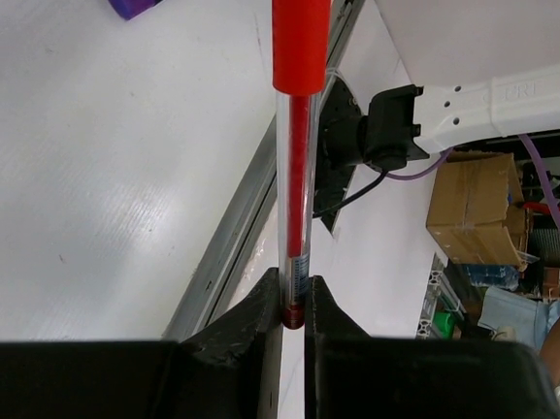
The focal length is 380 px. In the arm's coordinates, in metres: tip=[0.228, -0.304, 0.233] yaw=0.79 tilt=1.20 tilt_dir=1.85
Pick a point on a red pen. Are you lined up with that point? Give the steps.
Red pen: at (294, 175)
Going straight down, the gripper lands at: (73, 268)
Offset right in the image: about -0.044 m, after correcting for the viewing angle (in raw pixels, the point is right of the landing spot)
Offset up in the image: about 0.028 m
Image right, in the arm's axes = (cos(yaw), sin(yaw)) = (cos(0.79), sin(0.79)) = (0.704, 0.710)
Image up, in the arm's axes = (-sin(yaw), cos(yaw)) = (-0.710, 0.704)
Move = offset right * image right + offset up * image up = -0.044 * (0.704, 0.710) + 0.028 * (-0.710, 0.704) = (-0.051, -0.012) m
Goal = tip + move = (0.228, -0.304) + (-0.051, -0.012) = (0.177, -0.316) m
Distance to move = sqrt((-0.051)^2 + (-0.012)^2) = 0.052 m
Lined up (within 0.02 m)? 0.052 >= 0.02, so no
